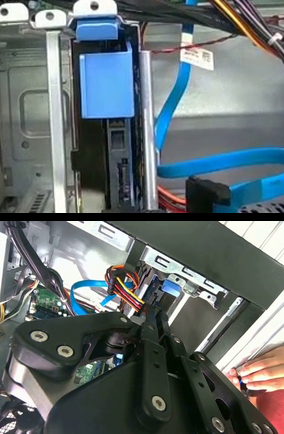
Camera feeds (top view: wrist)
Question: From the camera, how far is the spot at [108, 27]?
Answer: 16.8 cm

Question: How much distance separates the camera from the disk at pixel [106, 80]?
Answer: 17.5 cm

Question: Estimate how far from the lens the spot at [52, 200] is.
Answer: 30.7 cm

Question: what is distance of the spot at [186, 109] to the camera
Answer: 34.3 cm

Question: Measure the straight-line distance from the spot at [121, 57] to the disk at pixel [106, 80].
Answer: 1.1 cm

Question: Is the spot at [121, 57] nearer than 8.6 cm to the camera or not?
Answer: Nope

